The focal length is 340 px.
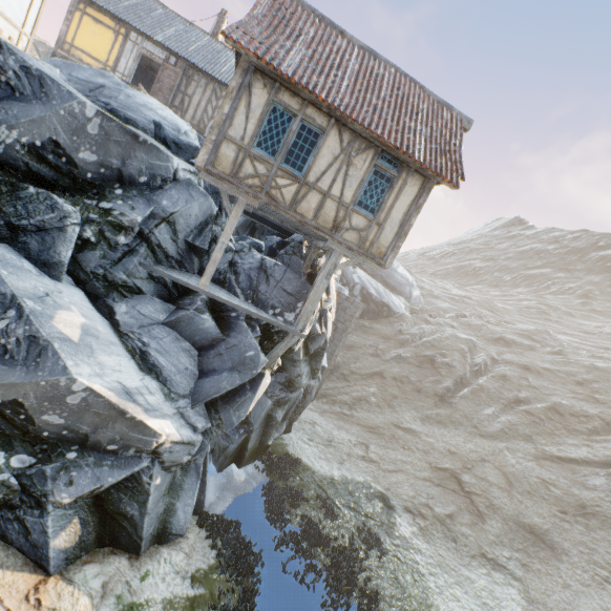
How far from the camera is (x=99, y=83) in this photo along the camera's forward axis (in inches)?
382

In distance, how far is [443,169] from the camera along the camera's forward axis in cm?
1000

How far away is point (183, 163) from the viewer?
33.2 ft

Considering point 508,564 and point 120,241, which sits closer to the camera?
point 120,241

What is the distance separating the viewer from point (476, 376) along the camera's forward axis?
99.7 ft

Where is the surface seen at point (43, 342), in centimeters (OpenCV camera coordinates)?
(-483, 69, 602)

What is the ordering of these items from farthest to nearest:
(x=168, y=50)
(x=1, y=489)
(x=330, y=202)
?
(x=168, y=50)
(x=330, y=202)
(x=1, y=489)

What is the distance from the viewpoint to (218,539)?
10.3 metres

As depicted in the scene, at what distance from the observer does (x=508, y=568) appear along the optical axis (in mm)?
14184

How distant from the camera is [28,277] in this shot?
639 centimetres

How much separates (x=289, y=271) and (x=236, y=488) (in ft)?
28.6

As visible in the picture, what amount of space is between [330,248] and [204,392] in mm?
5936

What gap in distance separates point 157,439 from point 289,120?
29.0ft

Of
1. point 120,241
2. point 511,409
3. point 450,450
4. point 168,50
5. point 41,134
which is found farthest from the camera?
point 511,409

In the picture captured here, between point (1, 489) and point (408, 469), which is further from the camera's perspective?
point (408, 469)

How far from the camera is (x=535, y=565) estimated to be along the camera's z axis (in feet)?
48.2

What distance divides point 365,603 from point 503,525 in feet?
30.7

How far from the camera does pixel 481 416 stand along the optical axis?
985 inches

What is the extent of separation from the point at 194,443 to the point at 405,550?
10013 mm

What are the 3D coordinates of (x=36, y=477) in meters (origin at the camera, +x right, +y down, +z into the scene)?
(-5.34, 3.40, 6.48)

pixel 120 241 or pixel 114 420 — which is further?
pixel 120 241

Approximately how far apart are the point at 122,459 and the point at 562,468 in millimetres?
24292

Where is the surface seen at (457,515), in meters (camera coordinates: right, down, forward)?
(7.04, 9.80, 15.93)
